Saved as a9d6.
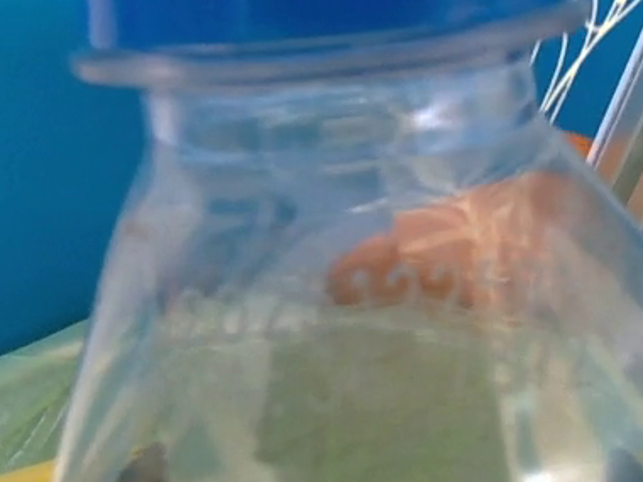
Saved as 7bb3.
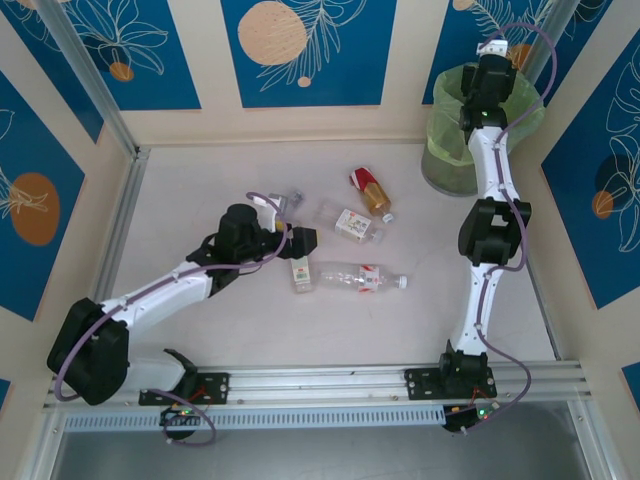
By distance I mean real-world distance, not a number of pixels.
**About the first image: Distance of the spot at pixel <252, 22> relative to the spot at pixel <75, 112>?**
approximately 7.8 centimetres

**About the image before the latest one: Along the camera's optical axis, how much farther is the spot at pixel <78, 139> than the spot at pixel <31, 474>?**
approximately 8.5 centimetres

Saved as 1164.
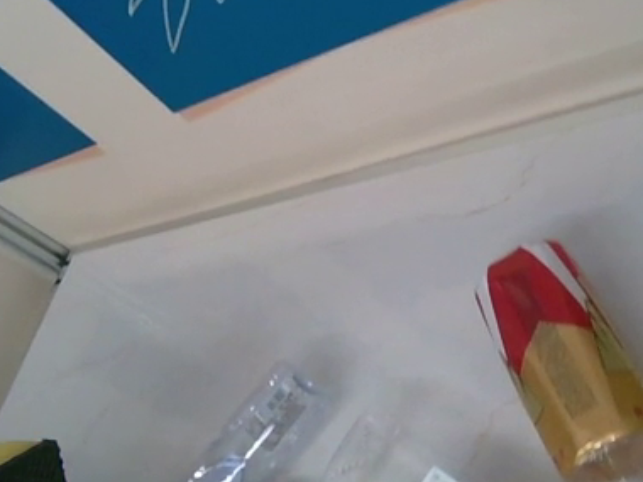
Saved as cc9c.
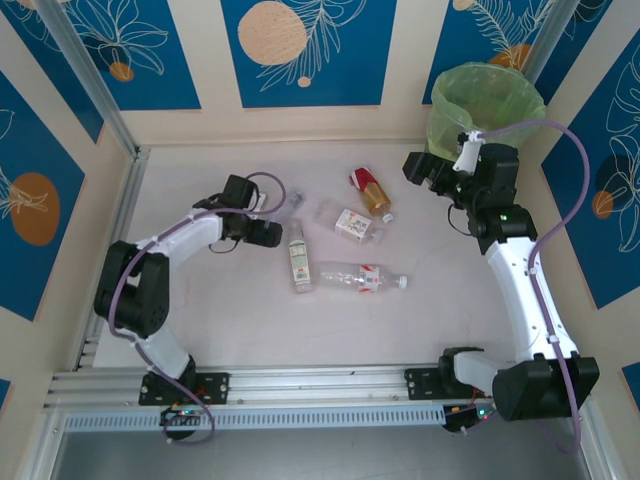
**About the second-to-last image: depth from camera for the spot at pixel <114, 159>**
approximately 76.7 centimetres

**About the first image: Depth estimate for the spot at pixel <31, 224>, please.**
approximately 17.6 centimetres

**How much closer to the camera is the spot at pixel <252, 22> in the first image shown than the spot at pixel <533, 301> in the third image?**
28.7 centimetres

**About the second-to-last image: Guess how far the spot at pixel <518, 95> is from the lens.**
approximately 55.5 centimetres

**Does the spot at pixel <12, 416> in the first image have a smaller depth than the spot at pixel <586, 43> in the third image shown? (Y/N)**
Y

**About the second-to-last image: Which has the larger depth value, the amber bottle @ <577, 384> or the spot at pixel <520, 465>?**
the spot at pixel <520, 465>

